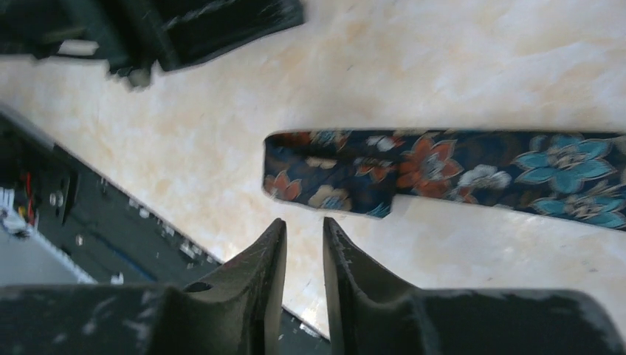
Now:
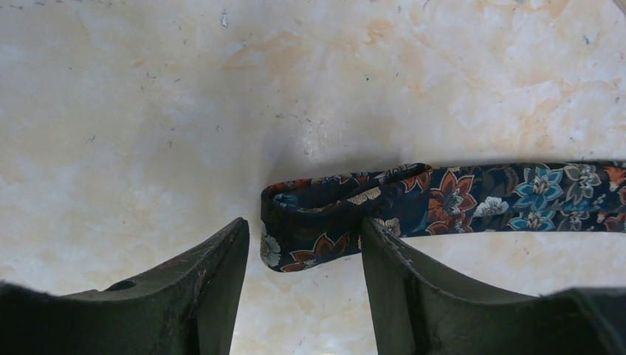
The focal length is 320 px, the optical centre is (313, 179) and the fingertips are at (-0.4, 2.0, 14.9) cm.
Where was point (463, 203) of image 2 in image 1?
[445, 168]
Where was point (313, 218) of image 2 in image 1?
[278, 156]
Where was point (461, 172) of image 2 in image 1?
[440, 137]
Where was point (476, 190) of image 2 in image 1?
[460, 156]
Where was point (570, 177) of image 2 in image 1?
[623, 151]
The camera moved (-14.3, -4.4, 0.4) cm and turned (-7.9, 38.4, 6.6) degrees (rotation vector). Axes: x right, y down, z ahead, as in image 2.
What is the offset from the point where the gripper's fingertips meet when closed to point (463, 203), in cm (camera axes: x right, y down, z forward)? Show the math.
Match in image 1: (445, 168)
Lens distortion: small
With the camera's turn undone = (445, 168) rotated by (7.9, -38.4, -6.6) degrees = (217, 121)
Disparity in x = 217 - 463 = -246 px
Pixels from centre = 217 - 313 = -96 px
Depth = (focal length · move right - pixels from centre · move ahead) / disparity = (320 · (-14.3) - (-96) · 0.4) / (-246) = (-4576 - (-38.4)) / (-246) = -4537.6 / (-246) = 18.4 cm
Right of the camera = (x - centre x) · depth / focal length = (463 - 313) · 18.4 / 320 = 8.6 cm
Down from the camera = (y - centre y) · depth / focal length = (203 - 179) · 18.4 / 320 = 1.4 cm
Offset = (right, down, depth) - fingertips = (8.6, 1.4, 18.4) - (-0.4, 2.0, 14.9) = (9.0, -0.6, 3.5) cm
Would the fingertips close on that exact spot? no
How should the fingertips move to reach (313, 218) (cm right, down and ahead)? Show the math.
Match in image 1: (278, 156)
Lens distortion: small
With the camera's turn undone = (278, 156) rotated by (7.9, -38.4, -6.6) degrees = (-15, 113)
Disparity in x = -15 - 313 = -328 px
Pixels from centre = -15 - 313 = -328 px
Depth = (focal length · move right - pixels from centre · move ahead) / disparity = (320 · (-14.3) - (-328) · 0.4) / (-328) = (-4576 - (-131.2)) / (-328) = -4444.8 / (-328) = 13.6 cm
Right of the camera = (x - centre x) · depth / focal length = (313 - 313) · 13.6 / 320 = 0.0 cm
Down from the camera = (y - centre y) · depth / focal length = (218 - 179) · 13.6 / 320 = 1.7 cm
Offset = (right, down, depth) - fingertips = (0.0, 1.7, 13.6) - (-0.4, 2.0, 14.9) = (0.4, -0.3, -1.3) cm
Would the fingertips close on that exact spot? maybe
